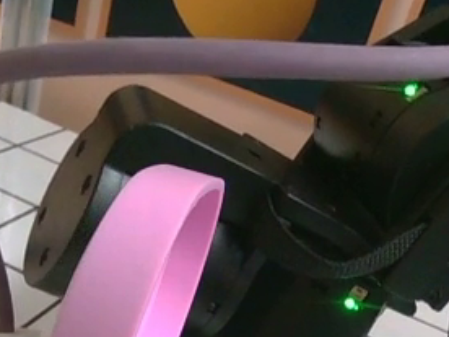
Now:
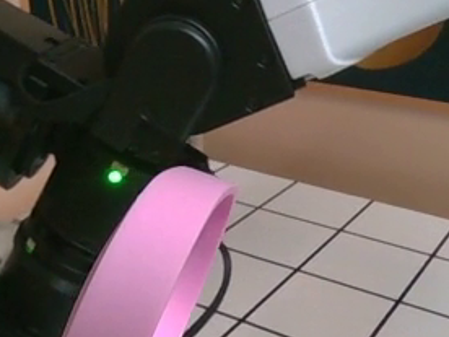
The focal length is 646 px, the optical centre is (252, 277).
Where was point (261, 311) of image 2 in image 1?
hidden
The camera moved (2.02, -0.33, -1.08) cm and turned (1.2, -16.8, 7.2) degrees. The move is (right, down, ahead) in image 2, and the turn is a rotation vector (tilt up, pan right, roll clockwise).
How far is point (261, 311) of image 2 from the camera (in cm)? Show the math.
Match in image 1: hidden, so can't triangulate
Estimated depth ≈ 54.3 cm
